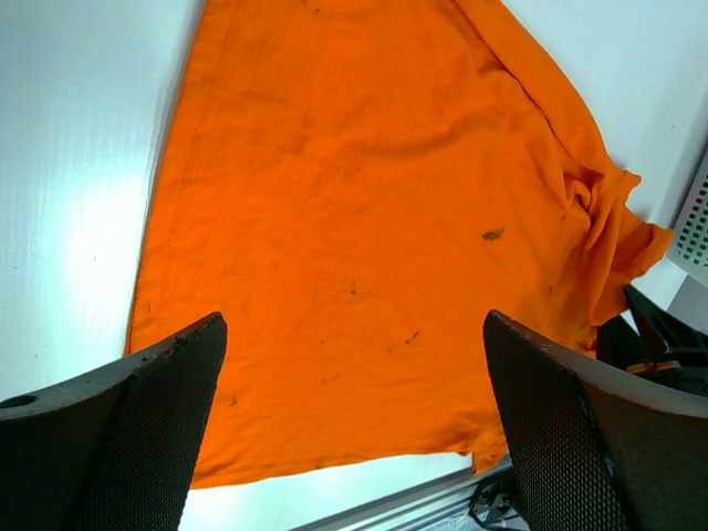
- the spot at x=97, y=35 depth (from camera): 0.172 m
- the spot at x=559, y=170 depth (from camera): 0.351 m
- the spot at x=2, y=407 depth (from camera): 0.072 m
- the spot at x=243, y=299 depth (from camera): 0.264 m
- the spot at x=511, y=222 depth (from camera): 0.369 m
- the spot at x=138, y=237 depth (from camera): 0.217 m
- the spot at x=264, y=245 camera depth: 0.255 m
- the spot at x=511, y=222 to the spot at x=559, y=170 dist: 0.055 m
